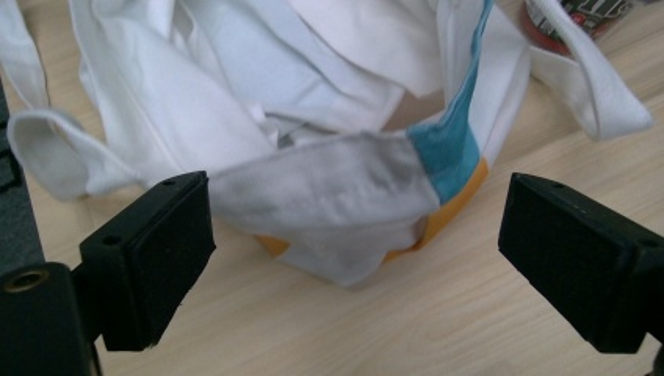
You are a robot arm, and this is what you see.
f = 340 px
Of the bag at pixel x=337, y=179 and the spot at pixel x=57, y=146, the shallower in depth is the bag at pixel x=337, y=179.
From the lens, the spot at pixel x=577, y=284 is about 7 cm away.
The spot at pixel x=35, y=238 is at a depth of 88 cm.
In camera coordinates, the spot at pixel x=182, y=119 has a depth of 18 cm.
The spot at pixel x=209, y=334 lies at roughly 21 cm from the camera.
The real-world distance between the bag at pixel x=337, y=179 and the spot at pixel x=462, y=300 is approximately 13 cm.
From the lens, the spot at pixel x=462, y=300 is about 21 cm away.
